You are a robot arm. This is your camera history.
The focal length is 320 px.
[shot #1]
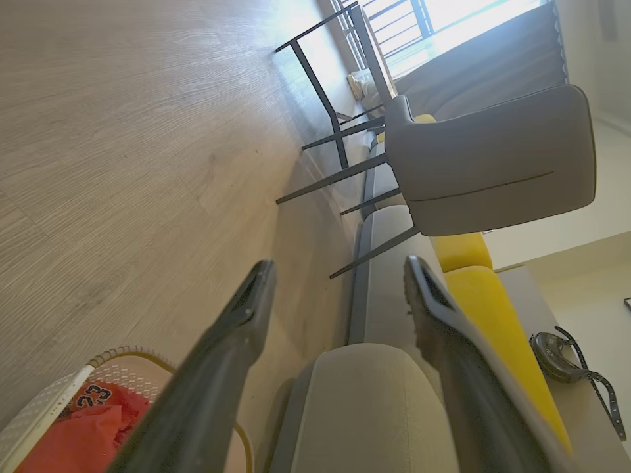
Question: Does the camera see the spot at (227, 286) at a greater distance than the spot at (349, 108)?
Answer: no

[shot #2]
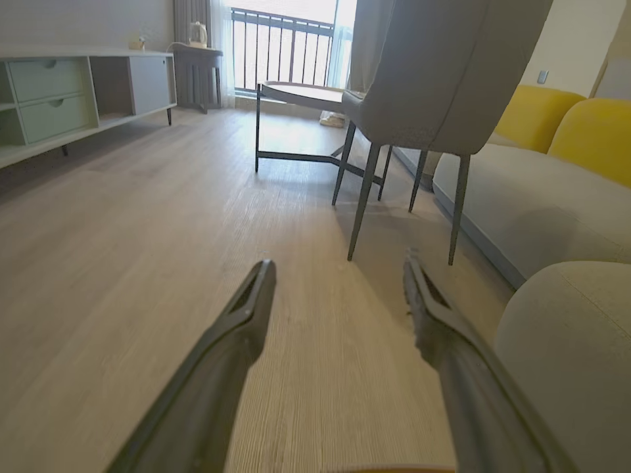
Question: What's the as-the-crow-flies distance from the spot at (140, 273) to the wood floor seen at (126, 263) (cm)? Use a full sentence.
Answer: In the real scene, the spot at (140, 273) and the wood floor seen at (126, 263) are separated by 8.0 centimetres, point to point.

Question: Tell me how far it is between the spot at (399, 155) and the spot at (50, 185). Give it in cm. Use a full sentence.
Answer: The real-world distance between the spot at (399, 155) and the spot at (50, 185) is approximately 201.2 centimetres.

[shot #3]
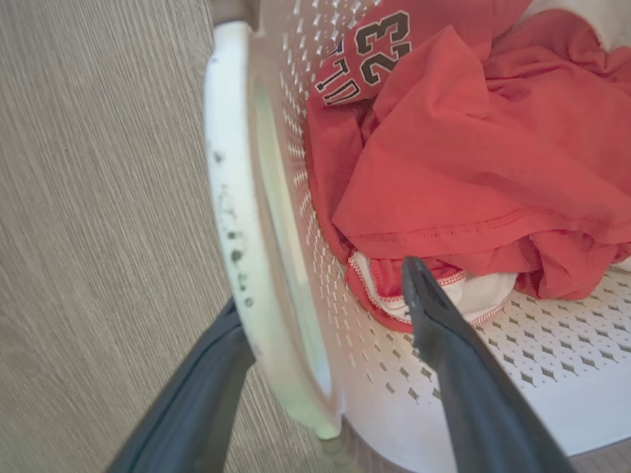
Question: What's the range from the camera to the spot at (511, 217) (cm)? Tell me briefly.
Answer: The depth of the spot at (511, 217) is 16.5 centimetres.

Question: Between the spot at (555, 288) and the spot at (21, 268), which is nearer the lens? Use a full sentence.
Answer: In this photo, of the spot at (21, 268) and the spot at (555, 288), the one closer to the camera is the spot at (555, 288).

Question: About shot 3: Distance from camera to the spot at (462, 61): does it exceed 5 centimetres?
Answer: yes

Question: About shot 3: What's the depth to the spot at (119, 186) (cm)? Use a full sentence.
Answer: The spot at (119, 186) has a depth from the camera of 23.3 centimetres.

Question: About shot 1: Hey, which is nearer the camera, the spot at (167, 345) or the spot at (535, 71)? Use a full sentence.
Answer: When the spot at (167, 345) and the spot at (535, 71) are compared by distance to the camera, the closer is the spot at (167, 345).

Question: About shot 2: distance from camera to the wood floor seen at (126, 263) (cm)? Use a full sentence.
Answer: The wood floor seen at (126, 263) has a depth from the camera of 101.8 centimetres.

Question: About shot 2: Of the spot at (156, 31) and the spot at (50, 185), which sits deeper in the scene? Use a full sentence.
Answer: Between the spot at (156, 31) and the spot at (50, 185), the object deeper in the scene is the spot at (156, 31).

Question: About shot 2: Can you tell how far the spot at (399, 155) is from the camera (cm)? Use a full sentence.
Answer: The camera is separated from the spot at (399, 155) by 233.4 centimetres.

